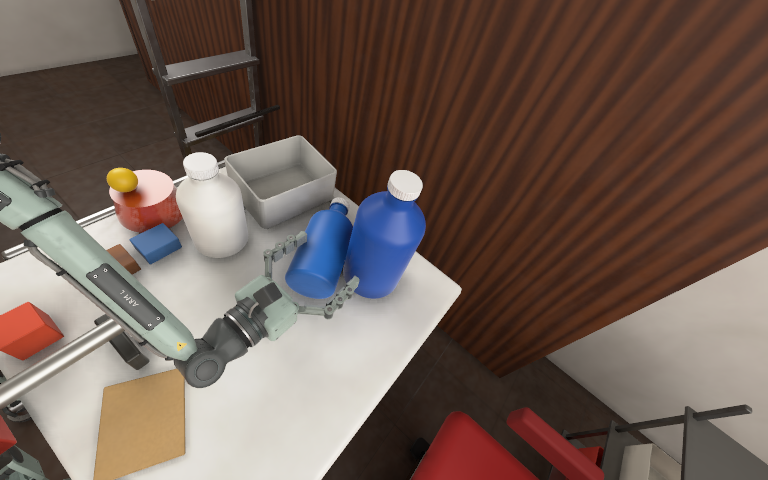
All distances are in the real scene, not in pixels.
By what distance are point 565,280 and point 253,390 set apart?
924 millimetres

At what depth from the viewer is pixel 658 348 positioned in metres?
1.222

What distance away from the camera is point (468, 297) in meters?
1.312

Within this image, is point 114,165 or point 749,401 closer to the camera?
point 749,401

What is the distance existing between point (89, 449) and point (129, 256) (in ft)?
0.933

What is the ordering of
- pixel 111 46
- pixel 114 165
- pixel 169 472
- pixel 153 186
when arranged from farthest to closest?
1. pixel 111 46
2. pixel 114 165
3. pixel 153 186
4. pixel 169 472

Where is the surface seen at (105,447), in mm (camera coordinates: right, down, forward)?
(-365, 272, 411)

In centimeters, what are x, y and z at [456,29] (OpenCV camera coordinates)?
(18.4, -53.3, 79.3)

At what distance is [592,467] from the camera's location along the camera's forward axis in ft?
2.333

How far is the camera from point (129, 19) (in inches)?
73.41

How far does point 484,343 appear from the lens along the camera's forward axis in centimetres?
141.2

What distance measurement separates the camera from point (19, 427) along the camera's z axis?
1.024 m

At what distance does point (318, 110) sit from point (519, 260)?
3.143 ft

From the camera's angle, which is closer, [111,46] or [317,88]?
[317,88]

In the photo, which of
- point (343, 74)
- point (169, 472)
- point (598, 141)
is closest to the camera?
point (169, 472)

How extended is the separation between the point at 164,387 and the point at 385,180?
37.90 inches

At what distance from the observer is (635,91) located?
2.122ft

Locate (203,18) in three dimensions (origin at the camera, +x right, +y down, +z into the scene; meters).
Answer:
(-0.815, -1.000, 1.415)

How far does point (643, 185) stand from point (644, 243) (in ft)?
0.522

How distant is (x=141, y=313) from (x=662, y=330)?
5.160 feet

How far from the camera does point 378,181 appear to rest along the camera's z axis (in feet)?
4.180

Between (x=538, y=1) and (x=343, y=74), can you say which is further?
(x=343, y=74)

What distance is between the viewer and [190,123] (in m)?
2.057
